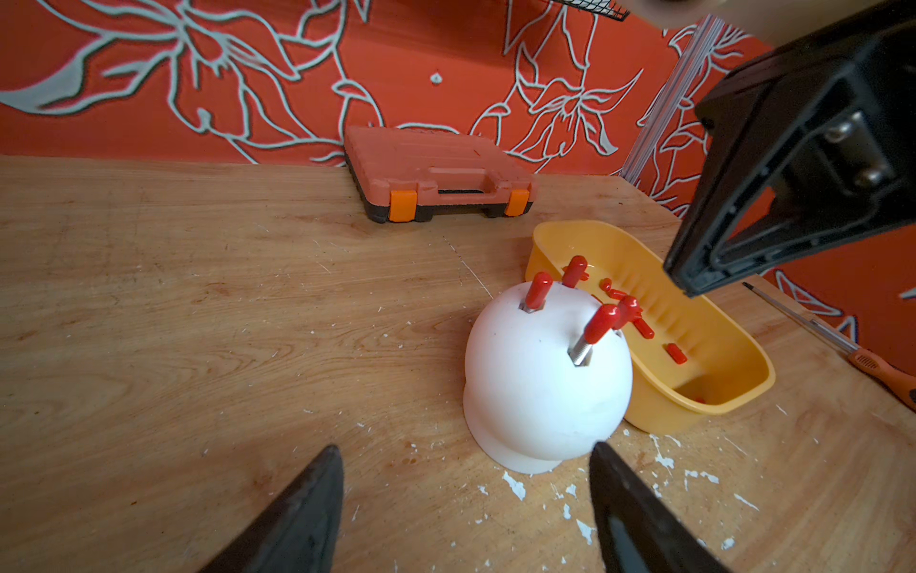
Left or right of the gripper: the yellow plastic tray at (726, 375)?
right

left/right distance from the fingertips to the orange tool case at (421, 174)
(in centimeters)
left by 5.6

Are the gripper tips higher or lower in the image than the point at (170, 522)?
Higher.

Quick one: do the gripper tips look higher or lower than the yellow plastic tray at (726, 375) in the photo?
Lower.

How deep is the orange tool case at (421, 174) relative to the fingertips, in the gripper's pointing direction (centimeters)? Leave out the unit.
38.1

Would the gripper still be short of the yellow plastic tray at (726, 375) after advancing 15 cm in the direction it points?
Yes.

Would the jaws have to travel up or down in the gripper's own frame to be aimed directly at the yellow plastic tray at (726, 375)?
down

